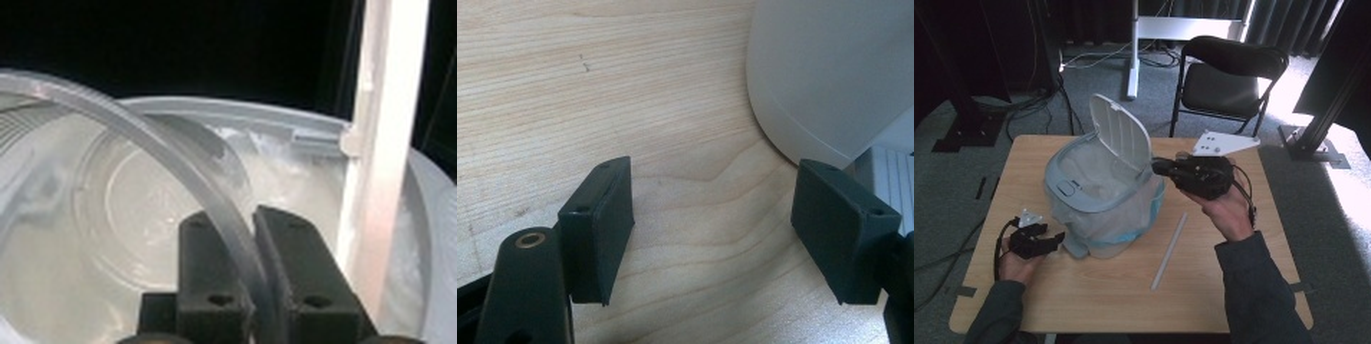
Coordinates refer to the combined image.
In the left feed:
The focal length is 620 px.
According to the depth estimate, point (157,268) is 171 mm from the camera.
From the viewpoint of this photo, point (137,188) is 177 mm away.
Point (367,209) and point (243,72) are 1574 mm apart.
